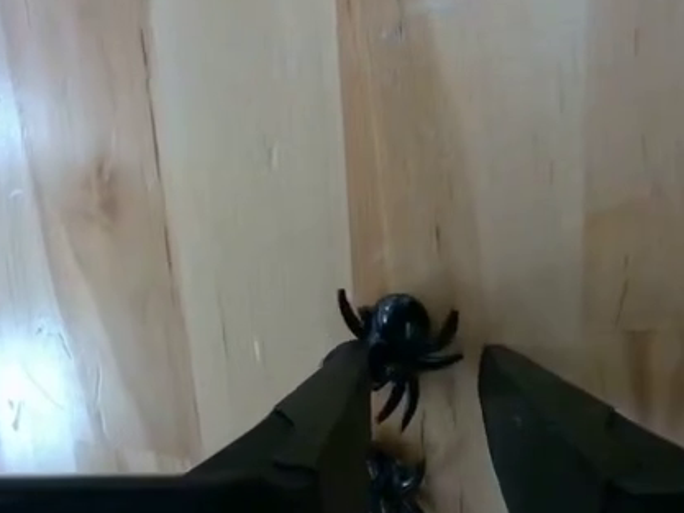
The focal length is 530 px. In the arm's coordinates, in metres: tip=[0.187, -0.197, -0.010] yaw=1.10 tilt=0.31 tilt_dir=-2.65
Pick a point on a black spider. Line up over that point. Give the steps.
Black spider: at (396, 330)
Going straight down, the gripper lands at: (429, 366)
Offset right in the picture ≈ -0.006 m
Offset up in the picture ≈ 0.008 m
Picture right, in the arm's axes = (cos(yaw), sin(yaw)) = (cos(1.10), sin(1.10)) = (0.454, 0.891)
Picture up, in the arm's axes = (-sin(yaw), cos(yaw)) = (-0.891, 0.454)
Move = offset right · picture right + offset up · picture up = -0.006 · (0.454, 0.891) + 0.008 · (-0.891, 0.454) = (-0.010, -0.002) m
New position = tip + move = (0.187, -0.197) + (-0.010, -0.002) = (0.177, -0.199) m
Distance to move = √((-0.010)² + (-0.002)²) = 0.010 m
Lined up already (within 0.02 m)? 0.010 < 0.02, so yes
